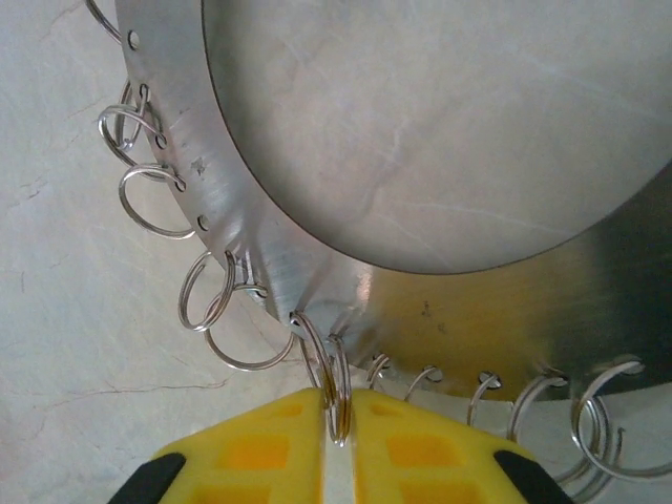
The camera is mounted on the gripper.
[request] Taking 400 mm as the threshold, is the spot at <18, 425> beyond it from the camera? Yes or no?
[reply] no
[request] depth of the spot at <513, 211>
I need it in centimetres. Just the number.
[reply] 7.5
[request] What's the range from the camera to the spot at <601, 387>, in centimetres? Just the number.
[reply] 7.1
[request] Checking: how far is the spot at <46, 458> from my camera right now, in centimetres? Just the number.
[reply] 20.5
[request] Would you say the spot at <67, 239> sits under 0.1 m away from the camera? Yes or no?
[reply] no
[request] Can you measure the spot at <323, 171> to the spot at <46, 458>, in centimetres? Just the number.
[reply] 21.7
